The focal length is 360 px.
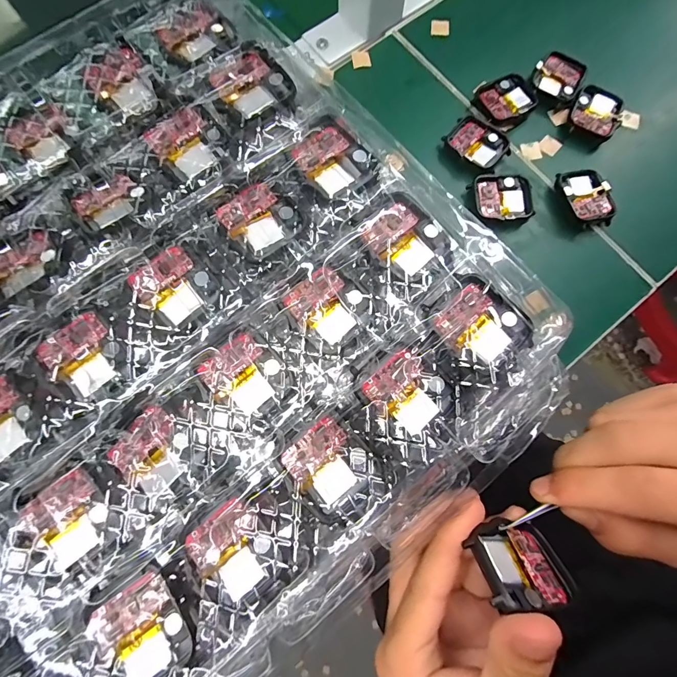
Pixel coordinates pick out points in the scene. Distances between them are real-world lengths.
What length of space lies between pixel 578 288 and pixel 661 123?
0.566 feet

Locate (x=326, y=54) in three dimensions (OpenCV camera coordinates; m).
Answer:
(-0.010, -0.236, 0.301)

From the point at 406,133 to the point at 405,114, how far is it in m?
0.018

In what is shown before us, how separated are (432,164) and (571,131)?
0.114 m

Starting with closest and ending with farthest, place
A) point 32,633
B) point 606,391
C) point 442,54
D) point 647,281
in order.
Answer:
point 32,633 < point 647,281 < point 442,54 < point 606,391

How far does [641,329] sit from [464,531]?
1.162 m

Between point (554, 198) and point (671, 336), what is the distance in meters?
0.961

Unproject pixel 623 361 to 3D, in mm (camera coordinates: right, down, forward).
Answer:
(820, 67, 1037)

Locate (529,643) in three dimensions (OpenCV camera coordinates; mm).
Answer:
(69, 111, 131)

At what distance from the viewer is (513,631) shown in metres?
0.134

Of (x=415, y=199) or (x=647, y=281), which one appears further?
(x=647, y=281)

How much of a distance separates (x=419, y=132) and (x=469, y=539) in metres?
0.288

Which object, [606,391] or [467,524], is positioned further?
[606,391]

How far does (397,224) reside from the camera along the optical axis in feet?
0.597

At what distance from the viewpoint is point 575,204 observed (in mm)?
269

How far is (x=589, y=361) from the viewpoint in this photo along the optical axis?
1.045 m

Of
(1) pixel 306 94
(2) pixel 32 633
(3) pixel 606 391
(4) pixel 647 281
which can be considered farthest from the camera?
(3) pixel 606 391

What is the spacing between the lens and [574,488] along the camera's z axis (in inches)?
6.56

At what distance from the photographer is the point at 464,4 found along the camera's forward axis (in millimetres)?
317

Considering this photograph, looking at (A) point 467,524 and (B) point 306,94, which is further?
(B) point 306,94

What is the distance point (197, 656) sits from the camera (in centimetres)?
14.2

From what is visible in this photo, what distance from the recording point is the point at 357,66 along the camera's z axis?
303mm

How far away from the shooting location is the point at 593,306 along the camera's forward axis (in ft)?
0.837
